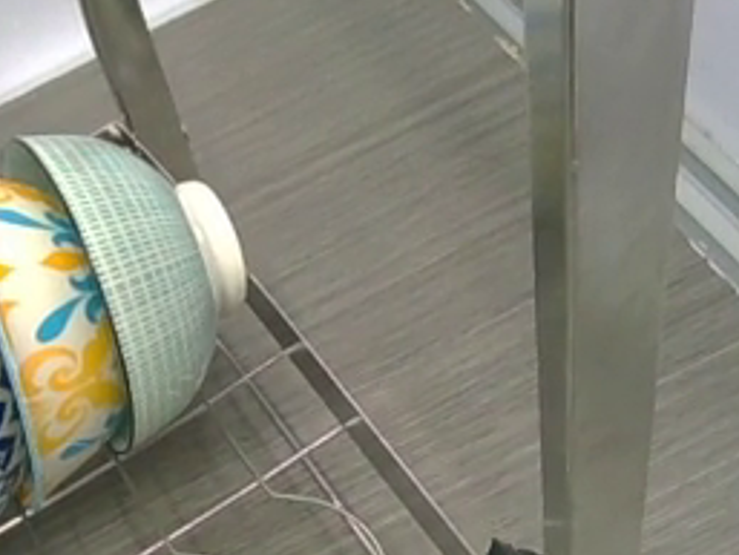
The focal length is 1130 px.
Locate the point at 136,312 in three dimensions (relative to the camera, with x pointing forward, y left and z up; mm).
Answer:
(337, 70, -10)

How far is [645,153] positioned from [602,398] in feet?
0.177

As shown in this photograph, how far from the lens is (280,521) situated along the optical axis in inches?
16.18

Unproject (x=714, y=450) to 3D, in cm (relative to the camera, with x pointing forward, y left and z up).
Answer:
(40.6, -11.6, -6.0)

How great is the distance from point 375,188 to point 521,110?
0.239 feet

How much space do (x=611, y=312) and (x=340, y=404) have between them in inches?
9.91

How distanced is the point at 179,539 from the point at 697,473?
0.183 meters

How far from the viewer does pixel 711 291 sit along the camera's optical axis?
17.67 inches

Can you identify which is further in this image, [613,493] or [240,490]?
[240,490]

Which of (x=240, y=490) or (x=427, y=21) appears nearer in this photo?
(x=240, y=490)

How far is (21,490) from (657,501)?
213mm

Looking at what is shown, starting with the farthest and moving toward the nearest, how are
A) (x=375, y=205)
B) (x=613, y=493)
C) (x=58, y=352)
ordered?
1. (x=375, y=205)
2. (x=58, y=352)
3. (x=613, y=493)

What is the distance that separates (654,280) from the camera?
7.75 inches

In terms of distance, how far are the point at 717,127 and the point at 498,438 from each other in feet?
0.673

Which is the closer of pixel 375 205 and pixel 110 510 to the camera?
pixel 110 510

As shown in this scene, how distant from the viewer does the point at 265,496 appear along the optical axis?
419 mm

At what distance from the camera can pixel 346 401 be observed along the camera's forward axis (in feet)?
1.446

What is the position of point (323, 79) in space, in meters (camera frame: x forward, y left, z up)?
(0.563, 0.024, 0.093)

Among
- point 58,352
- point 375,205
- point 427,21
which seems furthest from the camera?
point 427,21

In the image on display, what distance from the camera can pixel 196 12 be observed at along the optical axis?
0.616 metres

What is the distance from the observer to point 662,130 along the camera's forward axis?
174mm

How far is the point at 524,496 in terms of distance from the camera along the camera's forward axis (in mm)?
405

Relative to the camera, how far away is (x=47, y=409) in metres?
0.329
